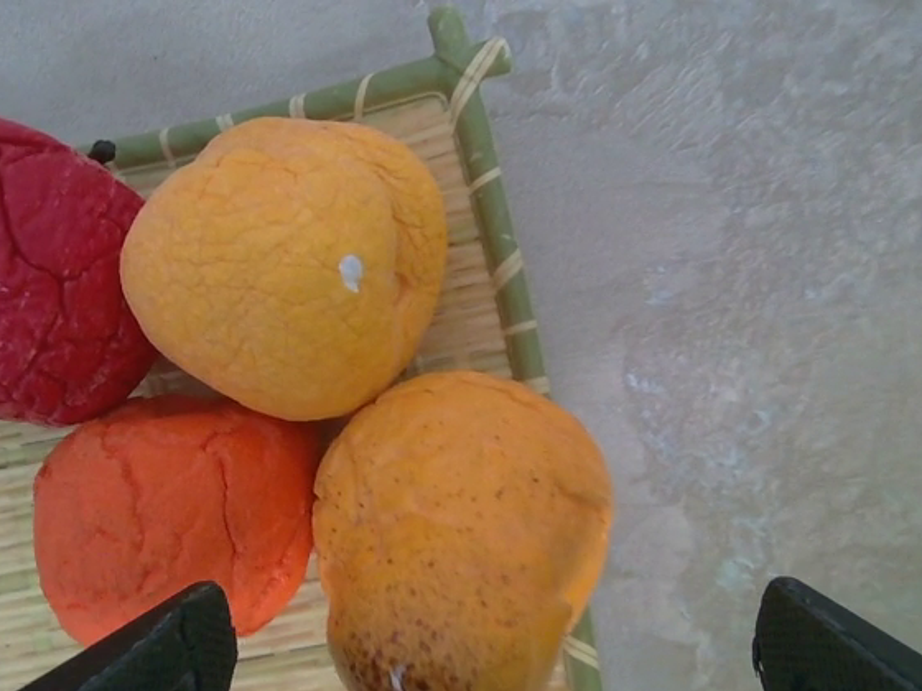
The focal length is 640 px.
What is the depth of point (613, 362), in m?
0.18
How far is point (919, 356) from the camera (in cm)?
17.7
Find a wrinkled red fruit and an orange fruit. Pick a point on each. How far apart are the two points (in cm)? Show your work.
Wrinkled red fruit: at (58, 352), depth: about 12.4 cm
Orange fruit: at (282, 275), depth: about 10.9 cm
Gap in the image plane: about 5.0 cm
Depth gap = 12.4 - 10.9 = 1.5 cm
Total distance = sqrt(gap in the image plane^2 + depth gap^2) = sqrt(5.0^2 + 1.5^2) = 5.2 cm
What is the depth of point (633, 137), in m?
0.18
